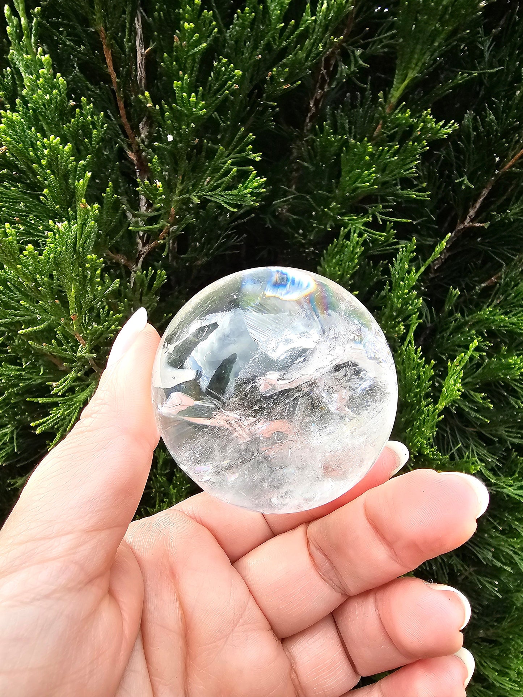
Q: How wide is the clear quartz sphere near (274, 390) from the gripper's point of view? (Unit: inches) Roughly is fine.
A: roughly 2 in
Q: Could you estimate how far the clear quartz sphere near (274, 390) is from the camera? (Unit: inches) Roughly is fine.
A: The clear quartz sphere near (274, 390) sits about 6 in away.
